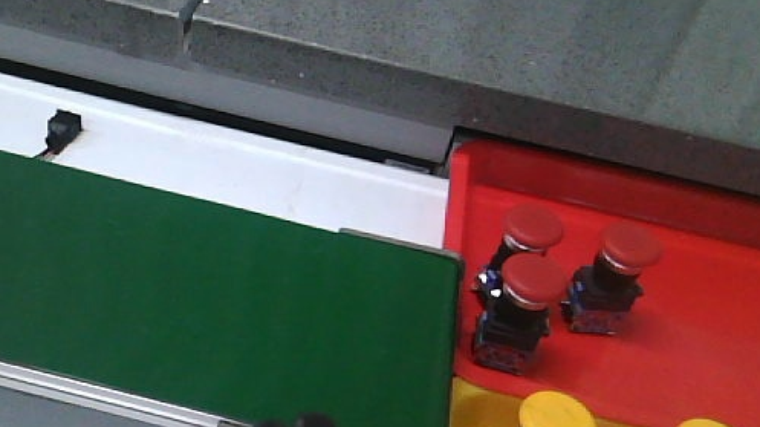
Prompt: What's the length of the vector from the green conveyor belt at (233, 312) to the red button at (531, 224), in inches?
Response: Somewhere around 7.9 inches.

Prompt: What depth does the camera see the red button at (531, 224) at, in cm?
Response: The red button at (531, 224) sits about 47.3 centimeters away.

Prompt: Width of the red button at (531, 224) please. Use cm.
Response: Best guess: 3.7 centimeters.

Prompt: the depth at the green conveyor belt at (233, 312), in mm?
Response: Estimated at 406 millimeters.

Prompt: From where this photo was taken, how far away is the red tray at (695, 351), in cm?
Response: Around 51.6 centimeters.

